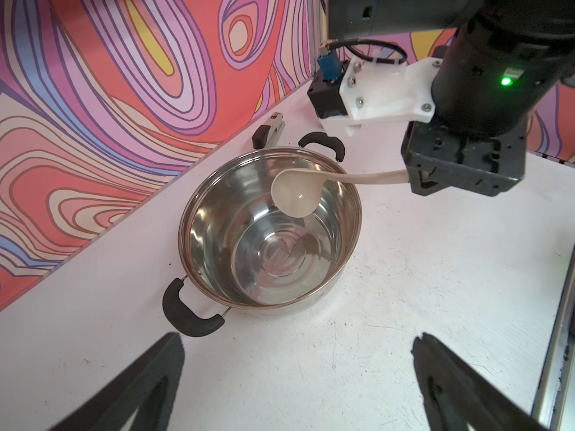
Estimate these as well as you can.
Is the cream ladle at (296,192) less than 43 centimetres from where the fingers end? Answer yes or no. yes
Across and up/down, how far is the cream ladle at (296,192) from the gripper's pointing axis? left: 0.4 centimetres, then down: 5.9 centimetres
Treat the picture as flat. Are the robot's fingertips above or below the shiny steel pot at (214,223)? below
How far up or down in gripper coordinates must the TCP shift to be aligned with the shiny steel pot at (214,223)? down: 11.0 centimetres
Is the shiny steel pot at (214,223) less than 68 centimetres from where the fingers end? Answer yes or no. yes
